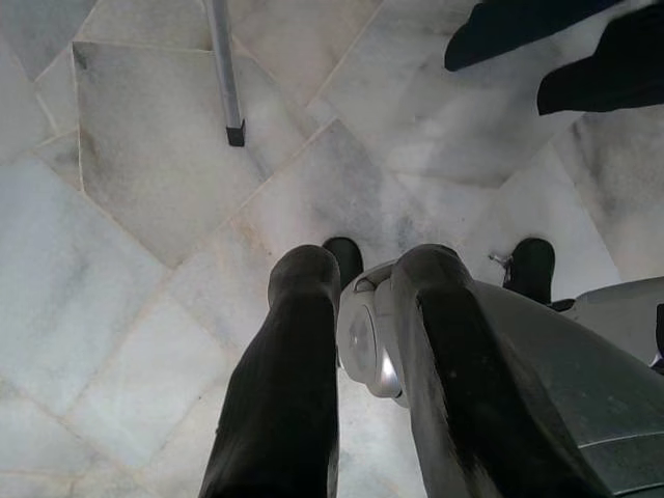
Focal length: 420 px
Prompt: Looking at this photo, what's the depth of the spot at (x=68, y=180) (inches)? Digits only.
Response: 22.4

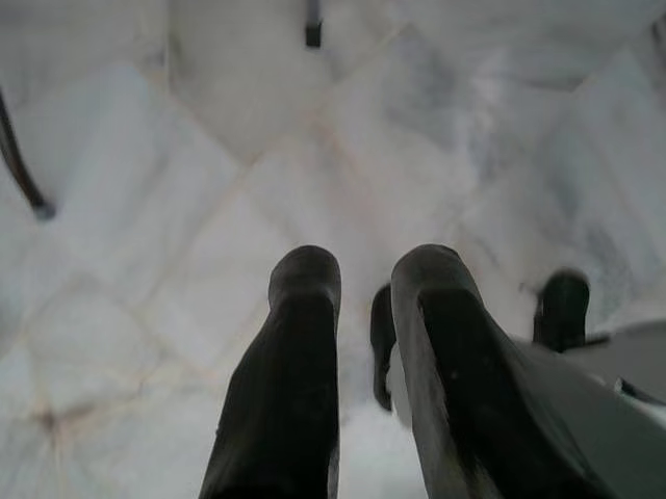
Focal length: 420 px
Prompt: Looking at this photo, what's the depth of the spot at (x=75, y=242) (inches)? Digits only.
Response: 24.0

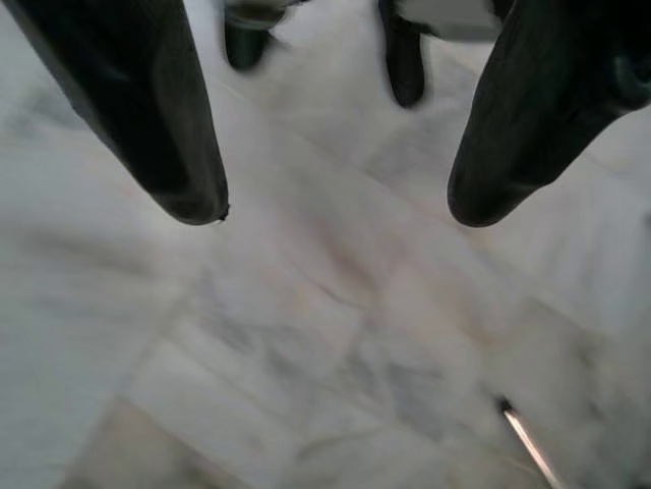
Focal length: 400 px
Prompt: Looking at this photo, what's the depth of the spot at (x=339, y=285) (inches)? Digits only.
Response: 25.5

